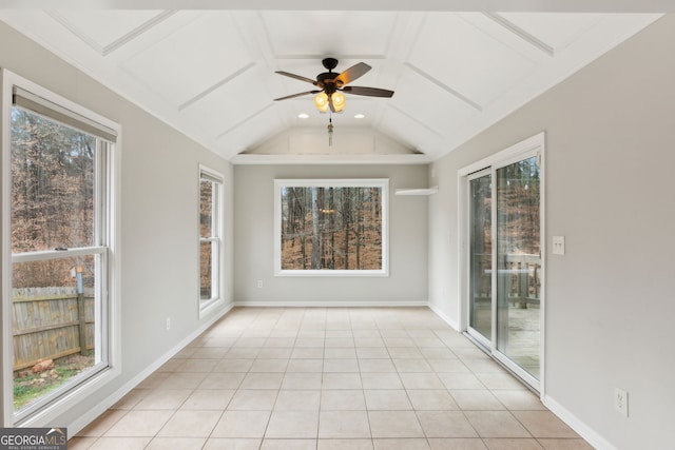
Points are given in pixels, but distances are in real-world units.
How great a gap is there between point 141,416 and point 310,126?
14.3ft

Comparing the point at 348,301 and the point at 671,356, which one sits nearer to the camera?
the point at 671,356

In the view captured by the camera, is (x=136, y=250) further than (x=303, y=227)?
No

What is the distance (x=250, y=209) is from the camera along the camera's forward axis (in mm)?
5812

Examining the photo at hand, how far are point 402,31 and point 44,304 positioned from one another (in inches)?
125

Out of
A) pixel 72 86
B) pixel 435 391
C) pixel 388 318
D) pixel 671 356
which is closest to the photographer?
pixel 671 356

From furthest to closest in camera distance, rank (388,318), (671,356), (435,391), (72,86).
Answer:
(388,318) → (435,391) → (72,86) → (671,356)

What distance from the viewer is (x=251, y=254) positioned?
5.84 metres

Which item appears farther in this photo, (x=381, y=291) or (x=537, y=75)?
(x=381, y=291)

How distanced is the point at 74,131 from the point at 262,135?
3.13 metres

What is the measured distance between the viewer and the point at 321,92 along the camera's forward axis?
333 centimetres

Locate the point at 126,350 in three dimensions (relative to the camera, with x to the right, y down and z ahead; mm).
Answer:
(-1683, 999, 2781)

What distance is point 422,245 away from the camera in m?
5.85

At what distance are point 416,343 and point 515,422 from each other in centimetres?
166

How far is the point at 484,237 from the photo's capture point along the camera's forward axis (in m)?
3.93

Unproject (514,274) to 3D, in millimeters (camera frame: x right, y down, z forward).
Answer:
(1623, 456, 3211)

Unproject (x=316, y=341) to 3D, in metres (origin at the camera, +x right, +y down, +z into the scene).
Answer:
(-0.24, 1.36, 4.07)

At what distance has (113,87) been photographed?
2.60 meters

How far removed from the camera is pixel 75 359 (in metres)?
2.34

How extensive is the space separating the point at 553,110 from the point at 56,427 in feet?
12.6

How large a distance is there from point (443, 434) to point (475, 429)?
9.4 inches

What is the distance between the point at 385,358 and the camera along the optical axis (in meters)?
3.55

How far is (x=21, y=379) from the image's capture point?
193 cm
